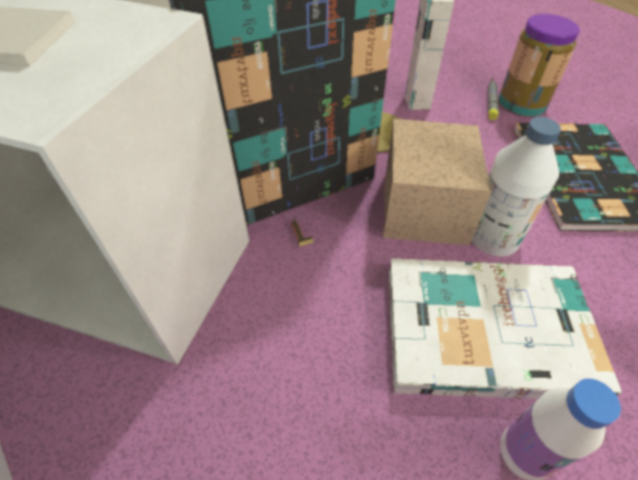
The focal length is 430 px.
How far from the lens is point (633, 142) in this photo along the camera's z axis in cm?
66.4

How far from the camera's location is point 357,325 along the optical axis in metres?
0.466

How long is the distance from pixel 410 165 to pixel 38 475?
0.455 meters

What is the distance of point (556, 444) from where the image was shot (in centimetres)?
30.2

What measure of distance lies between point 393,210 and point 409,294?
0.335 feet

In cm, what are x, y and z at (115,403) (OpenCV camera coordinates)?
(-18.9, 15.2, 42.0)

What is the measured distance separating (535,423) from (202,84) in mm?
373

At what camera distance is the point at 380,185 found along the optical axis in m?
0.603

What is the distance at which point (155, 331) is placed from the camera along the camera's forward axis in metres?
0.391

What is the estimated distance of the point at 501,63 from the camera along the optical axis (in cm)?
82.4

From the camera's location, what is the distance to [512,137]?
2.209 feet

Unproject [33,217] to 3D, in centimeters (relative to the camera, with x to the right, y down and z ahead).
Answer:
(-35.6, -2.9, 56.3)

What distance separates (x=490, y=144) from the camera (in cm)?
66.3

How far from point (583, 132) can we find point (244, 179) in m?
0.547

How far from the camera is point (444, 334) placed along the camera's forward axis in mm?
430

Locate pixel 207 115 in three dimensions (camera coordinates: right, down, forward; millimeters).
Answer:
(-95, -108, 375)
